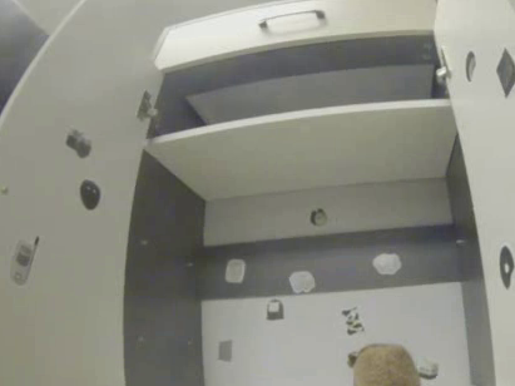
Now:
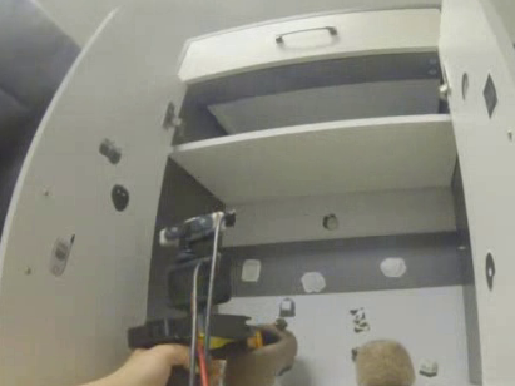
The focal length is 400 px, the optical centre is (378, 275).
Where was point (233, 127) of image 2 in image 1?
[214, 117]
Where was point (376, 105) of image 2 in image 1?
[365, 93]
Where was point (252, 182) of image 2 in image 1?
[235, 176]
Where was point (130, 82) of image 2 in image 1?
[103, 68]
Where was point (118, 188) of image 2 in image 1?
[88, 184]
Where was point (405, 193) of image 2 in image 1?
[397, 185]
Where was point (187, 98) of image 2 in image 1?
[163, 87]
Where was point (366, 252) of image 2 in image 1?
[357, 248]
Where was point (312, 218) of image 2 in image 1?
[299, 214]
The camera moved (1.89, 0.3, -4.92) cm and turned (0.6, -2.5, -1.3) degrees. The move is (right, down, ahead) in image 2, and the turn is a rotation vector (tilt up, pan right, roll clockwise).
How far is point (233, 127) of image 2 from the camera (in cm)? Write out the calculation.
Same point in image 1: (214, 117)
Lens distortion: too large to triangulate
Depth: about 80.8 cm
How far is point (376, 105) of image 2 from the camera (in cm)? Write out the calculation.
Same point in image 1: (365, 93)
Lens distortion: too large to triangulate
Depth: about 77.6 cm
